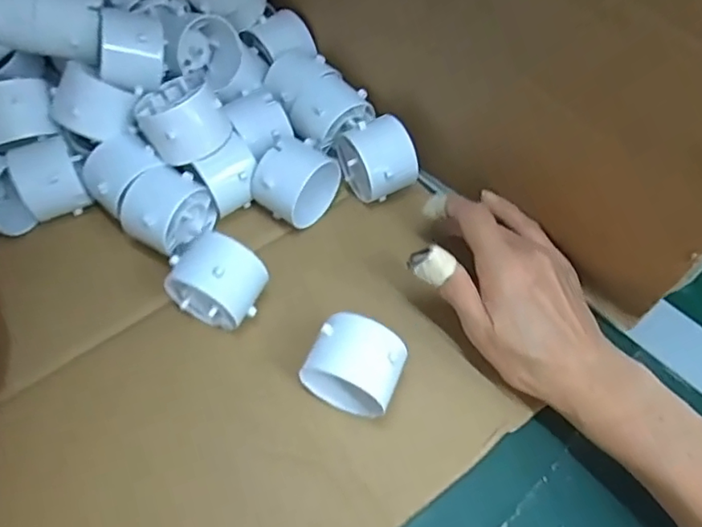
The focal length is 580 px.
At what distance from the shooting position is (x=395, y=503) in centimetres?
30.9

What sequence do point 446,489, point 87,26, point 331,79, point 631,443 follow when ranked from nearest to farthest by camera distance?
point 631,443 → point 446,489 → point 87,26 → point 331,79

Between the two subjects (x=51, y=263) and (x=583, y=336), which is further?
(x=51, y=263)

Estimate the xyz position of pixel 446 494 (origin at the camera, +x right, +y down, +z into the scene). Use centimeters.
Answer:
(5.1, 12.4, 31.2)

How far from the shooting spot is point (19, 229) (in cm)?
37.8

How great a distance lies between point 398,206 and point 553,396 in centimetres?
16.5

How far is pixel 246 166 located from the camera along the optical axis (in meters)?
0.37

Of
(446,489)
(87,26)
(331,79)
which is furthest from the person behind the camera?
(331,79)

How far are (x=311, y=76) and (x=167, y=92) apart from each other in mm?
100

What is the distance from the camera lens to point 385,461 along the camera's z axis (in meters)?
0.32

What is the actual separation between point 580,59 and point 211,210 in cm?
23.2

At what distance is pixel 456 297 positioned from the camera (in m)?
0.31

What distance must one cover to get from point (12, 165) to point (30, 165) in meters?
0.01

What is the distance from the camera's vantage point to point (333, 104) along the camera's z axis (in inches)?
15.63

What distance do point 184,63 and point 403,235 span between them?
197mm

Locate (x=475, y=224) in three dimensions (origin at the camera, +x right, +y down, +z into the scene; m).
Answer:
(0.069, -0.021, 0.318)

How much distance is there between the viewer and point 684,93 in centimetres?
21.8

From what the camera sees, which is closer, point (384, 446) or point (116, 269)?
point (384, 446)

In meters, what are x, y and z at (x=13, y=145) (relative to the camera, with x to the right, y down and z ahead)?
(-0.213, -0.074, 0.364)

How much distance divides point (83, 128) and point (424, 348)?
249mm

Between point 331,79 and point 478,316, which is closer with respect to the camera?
point 478,316

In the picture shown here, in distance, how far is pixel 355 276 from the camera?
1.229ft

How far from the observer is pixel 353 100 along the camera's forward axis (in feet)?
1.30
